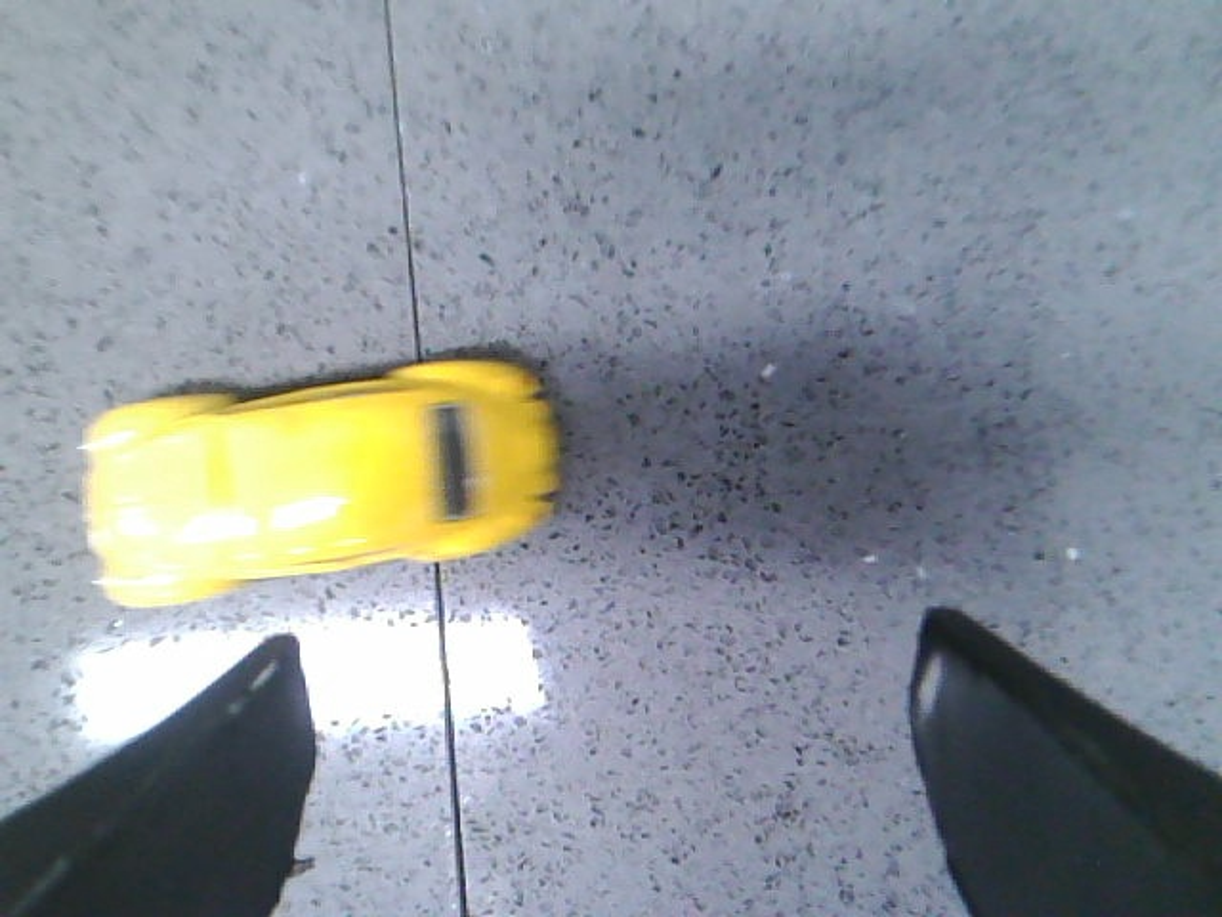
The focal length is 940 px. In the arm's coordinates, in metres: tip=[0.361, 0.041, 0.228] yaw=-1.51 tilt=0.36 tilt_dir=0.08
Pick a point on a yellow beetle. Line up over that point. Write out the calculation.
Yellow beetle: at (422, 463)
Going straight down, the gripper lands at: (627, 562)
Offset right in the picture ≈ -0.046 m
Offset up in the picture ≈ 0.028 m
Picture right, in the arm's axes = (cos(yaw), sin(yaw)) = (cos(-1.51), sin(-1.51)) = (0.061, -0.998)
Picture up, in the arm's axes = (-sin(yaw), cos(yaw)) = (0.998, 0.061)
Move = offset right · picture right + offset up · picture up = -0.046 · (0.061, -0.998) + 0.028 · (0.998, 0.061) = (0.025, 0.048) m
Goal = tip + move = (0.361, 0.041) + (0.025, 0.048) = (0.386, 0.089) m
Length of the move = √(0.025² + 0.048²) = 0.054 m
Lined up to begin with (within 0.02 m)? 0.054 ≥ 0.02, so no
